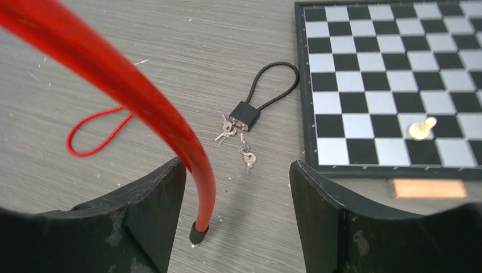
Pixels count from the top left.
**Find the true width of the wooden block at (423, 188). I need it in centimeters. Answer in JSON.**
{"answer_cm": 2}

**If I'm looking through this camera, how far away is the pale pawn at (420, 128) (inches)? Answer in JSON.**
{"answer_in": 12}

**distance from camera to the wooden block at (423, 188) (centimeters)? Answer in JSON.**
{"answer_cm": 28}

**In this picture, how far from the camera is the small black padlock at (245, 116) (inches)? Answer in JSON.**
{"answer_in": 13}

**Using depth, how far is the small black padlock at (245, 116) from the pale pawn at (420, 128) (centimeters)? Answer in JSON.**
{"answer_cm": 22}

